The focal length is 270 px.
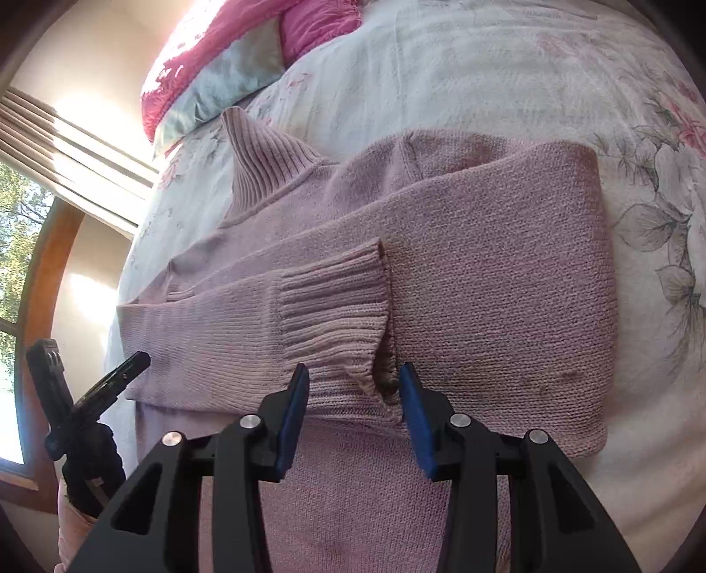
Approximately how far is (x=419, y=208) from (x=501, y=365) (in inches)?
3.52

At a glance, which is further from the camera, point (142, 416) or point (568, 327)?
point (142, 416)

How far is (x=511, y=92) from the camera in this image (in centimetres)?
13.2

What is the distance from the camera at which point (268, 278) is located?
184 millimetres

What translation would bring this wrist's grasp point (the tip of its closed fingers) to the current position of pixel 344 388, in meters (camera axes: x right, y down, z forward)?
(-0.005, 0.008, 0.003)

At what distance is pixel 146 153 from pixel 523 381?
4.797 feet

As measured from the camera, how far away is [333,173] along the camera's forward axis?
0.193m

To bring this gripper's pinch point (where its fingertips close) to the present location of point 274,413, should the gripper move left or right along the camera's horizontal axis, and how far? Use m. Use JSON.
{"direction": "left", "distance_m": 0.028}

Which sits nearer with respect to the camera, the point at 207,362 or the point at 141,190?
the point at 207,362

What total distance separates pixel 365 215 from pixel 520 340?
0.356 feet

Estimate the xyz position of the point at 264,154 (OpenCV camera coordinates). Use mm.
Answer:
(-89, -146, 232)

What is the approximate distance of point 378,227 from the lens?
14.9 centimetres

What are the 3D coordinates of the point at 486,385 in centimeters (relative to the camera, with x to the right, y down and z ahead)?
(5.7, 3.7, 10.2)

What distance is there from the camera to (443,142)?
5.29 inches

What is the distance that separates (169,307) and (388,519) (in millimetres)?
299

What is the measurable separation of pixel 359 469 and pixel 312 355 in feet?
0.230

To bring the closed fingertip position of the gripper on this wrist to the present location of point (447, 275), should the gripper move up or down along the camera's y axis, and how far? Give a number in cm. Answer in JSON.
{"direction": "up", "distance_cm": 4.8}

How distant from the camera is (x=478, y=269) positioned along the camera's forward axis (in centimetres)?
11.8

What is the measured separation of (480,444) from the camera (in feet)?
0.208

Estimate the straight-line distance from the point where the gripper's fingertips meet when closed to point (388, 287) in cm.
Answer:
4.7

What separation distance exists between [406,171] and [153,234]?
18.52 inches

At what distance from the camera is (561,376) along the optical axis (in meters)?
0.083

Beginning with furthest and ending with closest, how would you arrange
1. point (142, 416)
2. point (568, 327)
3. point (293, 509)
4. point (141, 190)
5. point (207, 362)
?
point (141, 190) > point (142, 416) > point (207, 362) > point (293, 509) > point (568, 327)

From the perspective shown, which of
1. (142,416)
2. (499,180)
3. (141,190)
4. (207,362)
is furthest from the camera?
(141,190)

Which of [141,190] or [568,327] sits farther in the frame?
[141,190]

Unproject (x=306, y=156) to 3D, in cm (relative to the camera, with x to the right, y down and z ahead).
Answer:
(-4.4, -13.4, 22.4)

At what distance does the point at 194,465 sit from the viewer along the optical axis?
61mm
